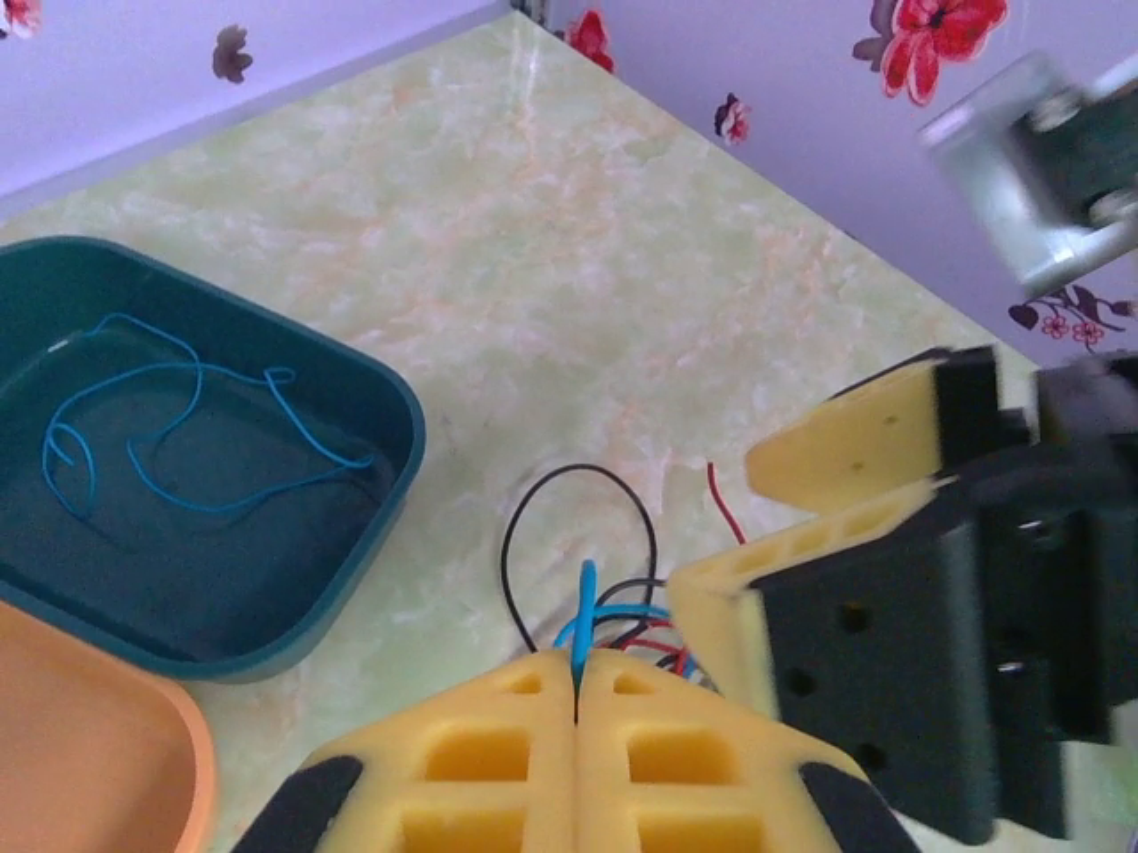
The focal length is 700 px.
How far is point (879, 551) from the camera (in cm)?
11.2
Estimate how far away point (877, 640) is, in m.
0.11
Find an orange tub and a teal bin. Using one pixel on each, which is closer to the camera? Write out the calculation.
Orange tub: pixel (109, 772), depth ≈ 28.8 cm
Teal bin: pixel (223, 594), depth ≈ 33.4 cm
Comparison: 28.8 < 33.4
Closer: orange tub
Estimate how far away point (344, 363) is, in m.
0.35
